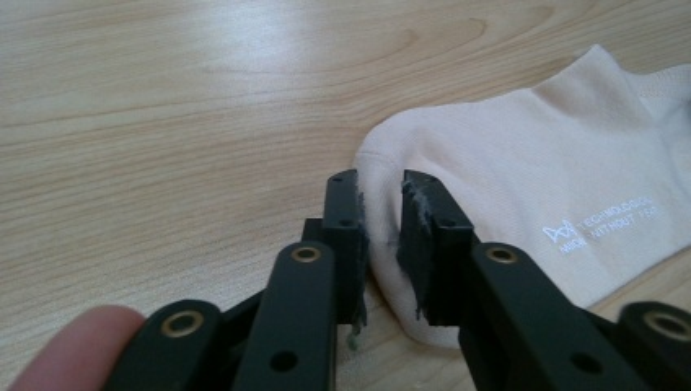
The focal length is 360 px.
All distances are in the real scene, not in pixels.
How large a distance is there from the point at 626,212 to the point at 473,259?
0.313 ft

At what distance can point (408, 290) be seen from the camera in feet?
0.297

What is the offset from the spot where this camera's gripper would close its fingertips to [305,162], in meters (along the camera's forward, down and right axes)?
(0.010, -0.019, -0.024)

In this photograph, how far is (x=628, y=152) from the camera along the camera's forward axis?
0.133m

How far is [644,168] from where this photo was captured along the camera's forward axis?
0.129 metres

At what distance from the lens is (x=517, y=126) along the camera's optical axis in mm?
135

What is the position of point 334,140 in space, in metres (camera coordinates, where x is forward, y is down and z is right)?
(0.130, -0.020, -0.004)

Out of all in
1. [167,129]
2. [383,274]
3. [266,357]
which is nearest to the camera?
[266,357]

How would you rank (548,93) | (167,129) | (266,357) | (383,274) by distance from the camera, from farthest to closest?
(548,93), (167,129), (383,274), (266,357)

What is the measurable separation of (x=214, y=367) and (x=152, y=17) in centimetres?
15.3

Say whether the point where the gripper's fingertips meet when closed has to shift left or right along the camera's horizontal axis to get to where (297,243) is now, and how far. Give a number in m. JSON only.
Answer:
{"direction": "left", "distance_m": 0.020}

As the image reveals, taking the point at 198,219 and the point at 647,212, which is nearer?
the point at 198,219

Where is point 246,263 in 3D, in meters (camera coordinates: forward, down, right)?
(0.103, 0.020, -0.029)

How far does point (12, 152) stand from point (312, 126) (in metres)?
0.095

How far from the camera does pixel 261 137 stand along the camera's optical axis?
0.412ft

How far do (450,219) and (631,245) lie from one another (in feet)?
0.303

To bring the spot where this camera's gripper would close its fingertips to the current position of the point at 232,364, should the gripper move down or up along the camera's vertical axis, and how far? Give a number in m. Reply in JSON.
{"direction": "down", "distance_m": 0.022}

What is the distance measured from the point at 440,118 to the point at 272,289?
0.294ft

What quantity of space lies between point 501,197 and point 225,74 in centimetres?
11.1

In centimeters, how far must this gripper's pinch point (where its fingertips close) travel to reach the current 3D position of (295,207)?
2.6

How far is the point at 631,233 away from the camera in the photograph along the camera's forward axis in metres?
0.124

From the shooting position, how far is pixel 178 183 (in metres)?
0.113

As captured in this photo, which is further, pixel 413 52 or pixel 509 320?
pixel 413 52

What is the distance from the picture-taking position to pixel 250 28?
0.507 ft

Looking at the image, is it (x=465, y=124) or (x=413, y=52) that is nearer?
(x=465, y=124)

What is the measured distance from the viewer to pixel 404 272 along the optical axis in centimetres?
8.8

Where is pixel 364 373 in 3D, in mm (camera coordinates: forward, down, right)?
(92, 47, 5)
